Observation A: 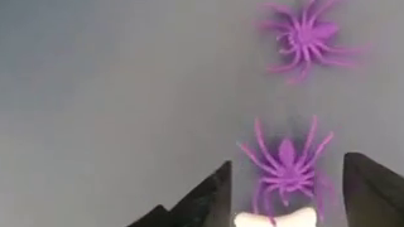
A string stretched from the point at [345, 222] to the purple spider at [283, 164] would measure 2.7 centimetres.
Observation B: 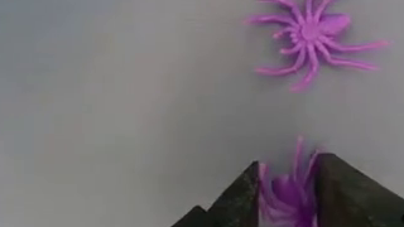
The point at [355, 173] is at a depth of 8.8 centimetres.
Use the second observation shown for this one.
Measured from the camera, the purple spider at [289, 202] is 10.2 centimetres away.
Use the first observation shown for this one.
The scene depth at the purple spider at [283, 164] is 12.5 centimetres.
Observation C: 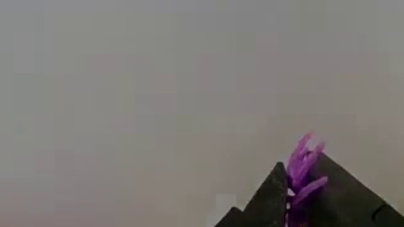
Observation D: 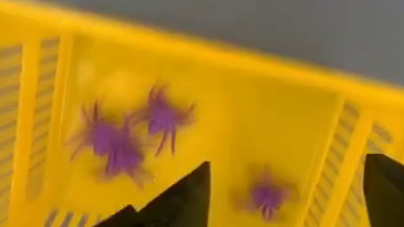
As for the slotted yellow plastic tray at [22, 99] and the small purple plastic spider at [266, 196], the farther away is the small purple plastic spider.
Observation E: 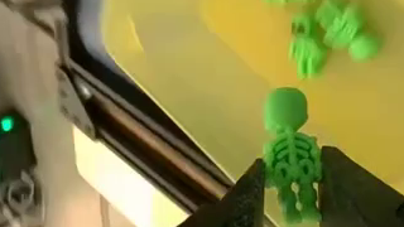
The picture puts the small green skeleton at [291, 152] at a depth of 9.5 centimetres.
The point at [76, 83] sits 39.6 centimetres from the camera.
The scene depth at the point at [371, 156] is 22.4 centimetres.
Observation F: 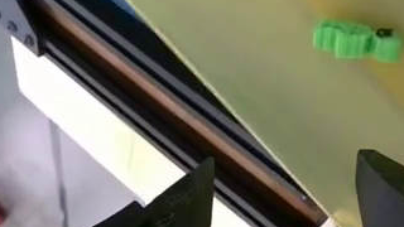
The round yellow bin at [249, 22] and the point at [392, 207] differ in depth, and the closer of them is the point at [392, 207].
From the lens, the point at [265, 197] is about 25.6 centimetres away.
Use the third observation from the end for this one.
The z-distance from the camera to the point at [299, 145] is 19.7 centimetres.
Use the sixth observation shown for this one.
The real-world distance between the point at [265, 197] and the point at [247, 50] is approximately 12.3 centimetres.
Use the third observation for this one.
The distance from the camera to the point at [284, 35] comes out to 18.5 centimetres.
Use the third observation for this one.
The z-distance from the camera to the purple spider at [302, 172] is 9.1 centimetres.
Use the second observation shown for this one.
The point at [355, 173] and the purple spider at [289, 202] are 2.1 centimetres apart.
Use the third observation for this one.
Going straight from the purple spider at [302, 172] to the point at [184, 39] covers 10.9 centimetres.
